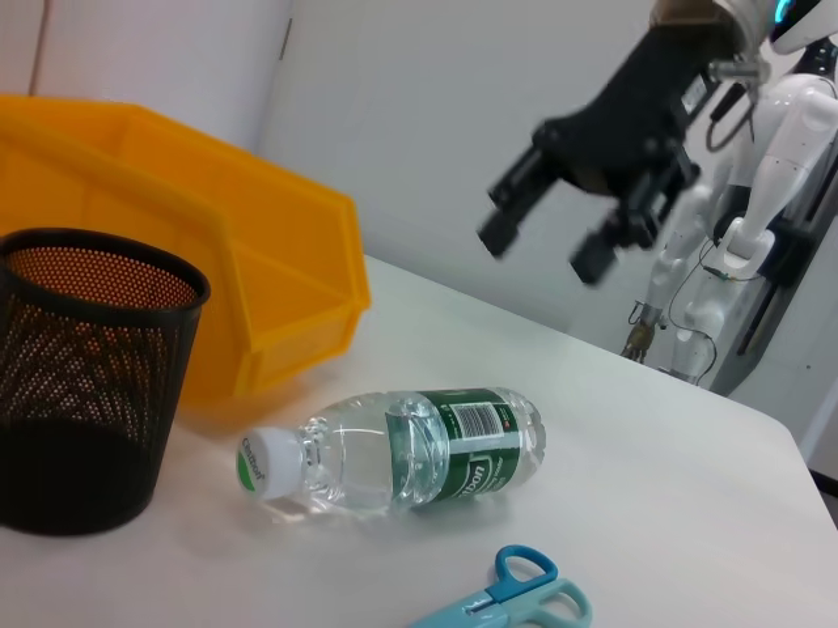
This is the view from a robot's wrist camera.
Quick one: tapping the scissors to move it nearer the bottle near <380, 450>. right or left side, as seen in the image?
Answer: right
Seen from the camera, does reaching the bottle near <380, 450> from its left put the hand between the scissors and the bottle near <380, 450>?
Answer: no
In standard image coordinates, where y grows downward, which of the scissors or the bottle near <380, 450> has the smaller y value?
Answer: the bottle
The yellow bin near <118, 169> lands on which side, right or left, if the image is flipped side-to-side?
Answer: right
